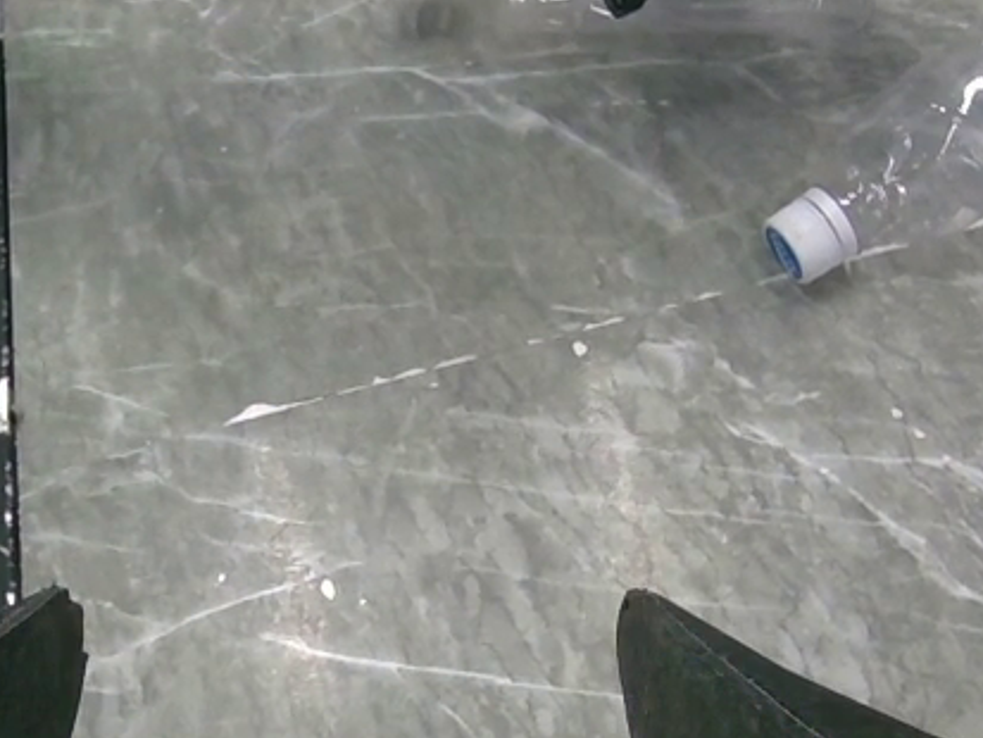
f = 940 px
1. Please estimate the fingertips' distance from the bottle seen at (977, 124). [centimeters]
34.3 cm
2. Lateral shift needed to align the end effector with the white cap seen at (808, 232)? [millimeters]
Right: 165 mm
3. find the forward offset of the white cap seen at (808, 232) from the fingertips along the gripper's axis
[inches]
8.8 in
